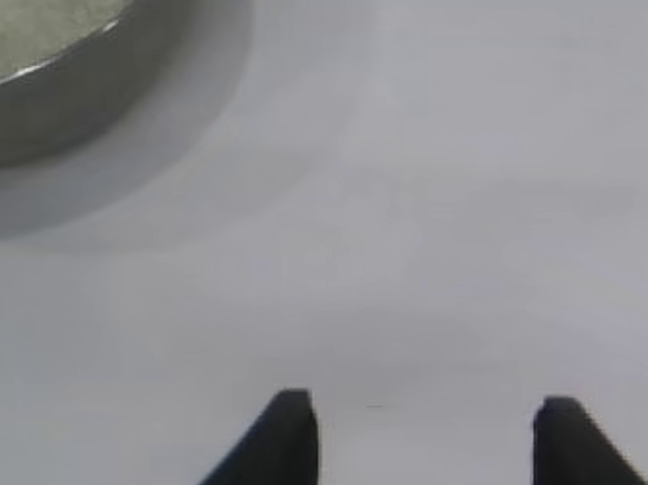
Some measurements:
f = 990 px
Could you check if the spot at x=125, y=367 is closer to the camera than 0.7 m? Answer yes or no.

Yes.

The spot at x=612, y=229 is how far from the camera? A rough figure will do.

32 cm.

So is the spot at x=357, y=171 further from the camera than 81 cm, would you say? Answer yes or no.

No.

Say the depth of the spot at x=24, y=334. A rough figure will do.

33 cm.

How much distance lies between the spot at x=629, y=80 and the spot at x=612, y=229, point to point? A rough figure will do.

6 cm.

